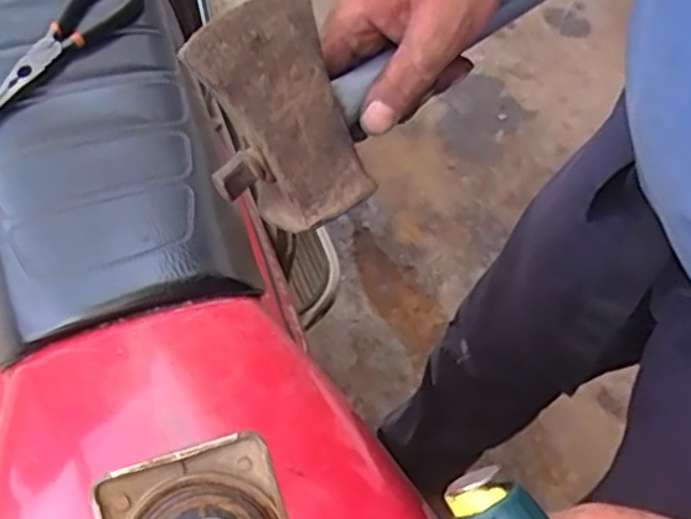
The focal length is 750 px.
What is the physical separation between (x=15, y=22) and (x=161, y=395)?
37.7cm

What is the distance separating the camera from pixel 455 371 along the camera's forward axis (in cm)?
94.1

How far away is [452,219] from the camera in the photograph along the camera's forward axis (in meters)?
1.62

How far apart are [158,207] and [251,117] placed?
0.575 ft

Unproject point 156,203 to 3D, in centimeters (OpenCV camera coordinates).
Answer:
(-13.9, -4.1, 53.6)

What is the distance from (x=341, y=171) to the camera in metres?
0.41

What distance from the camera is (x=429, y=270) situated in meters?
1.54

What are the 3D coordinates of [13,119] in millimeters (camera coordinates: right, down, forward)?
(-257, -108, 553)

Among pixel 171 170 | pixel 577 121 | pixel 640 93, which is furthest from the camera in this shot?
pixel 577 121

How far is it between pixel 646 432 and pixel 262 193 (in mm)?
488

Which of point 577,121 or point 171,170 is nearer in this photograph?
point 171,170

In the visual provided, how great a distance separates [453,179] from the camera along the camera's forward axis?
1.65 metres

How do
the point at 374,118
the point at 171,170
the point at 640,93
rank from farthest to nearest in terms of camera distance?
the point at 171,170, the point at 374,118, the point at 640,93

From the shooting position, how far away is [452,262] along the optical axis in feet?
5.05

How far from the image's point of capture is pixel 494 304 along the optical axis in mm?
831

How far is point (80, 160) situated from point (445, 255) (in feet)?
3.63

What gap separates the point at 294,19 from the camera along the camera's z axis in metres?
0.38

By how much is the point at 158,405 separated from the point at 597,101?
5.280 ft

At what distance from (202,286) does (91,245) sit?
0.270 feet

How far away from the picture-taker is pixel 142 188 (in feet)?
1.79

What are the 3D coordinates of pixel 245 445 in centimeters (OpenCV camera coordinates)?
(-4.1, 7.4, 29.4)

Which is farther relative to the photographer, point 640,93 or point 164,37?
point 164,37
